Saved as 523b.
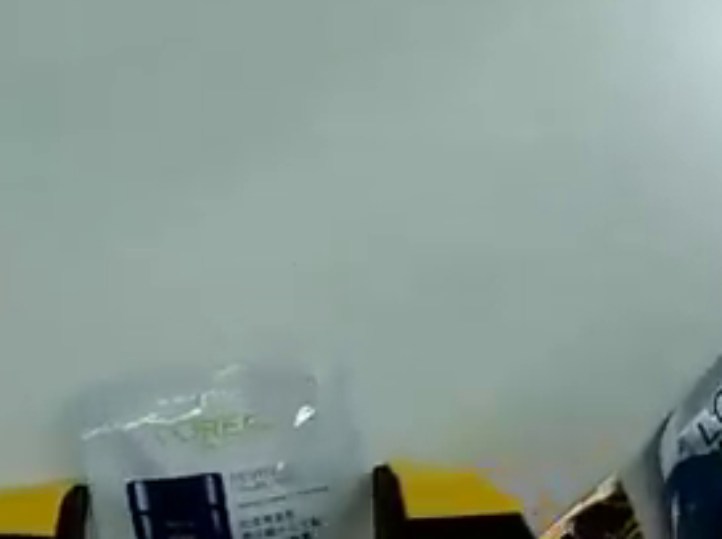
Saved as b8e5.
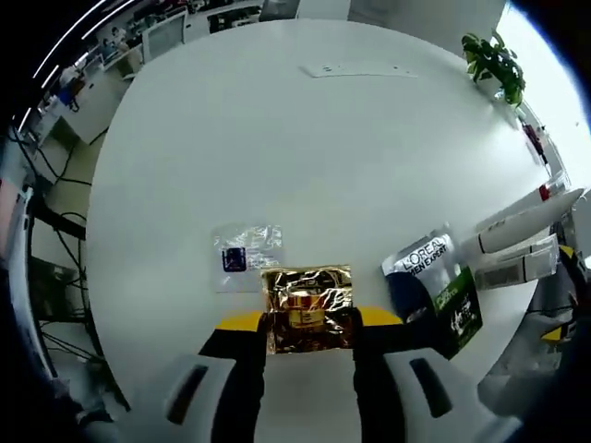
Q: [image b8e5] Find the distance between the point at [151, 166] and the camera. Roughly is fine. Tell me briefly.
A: Estimated at 20 centimeters.
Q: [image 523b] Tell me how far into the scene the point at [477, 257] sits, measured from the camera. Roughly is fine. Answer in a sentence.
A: Its depth is about 15 centimeters.
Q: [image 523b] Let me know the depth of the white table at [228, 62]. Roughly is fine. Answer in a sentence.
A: That's 15 centimeters.
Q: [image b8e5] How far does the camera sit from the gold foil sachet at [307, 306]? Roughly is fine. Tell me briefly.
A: Depth: 11 centimeters.
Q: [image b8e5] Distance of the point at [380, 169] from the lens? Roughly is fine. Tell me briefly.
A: Depth: 20 centimeters.
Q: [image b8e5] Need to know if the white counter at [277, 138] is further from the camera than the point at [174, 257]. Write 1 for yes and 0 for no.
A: 1
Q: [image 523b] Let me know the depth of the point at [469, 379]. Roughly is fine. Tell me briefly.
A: Somewhere near 14 centimeters.
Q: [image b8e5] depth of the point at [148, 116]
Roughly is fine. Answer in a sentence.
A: That's 24 centimeters.
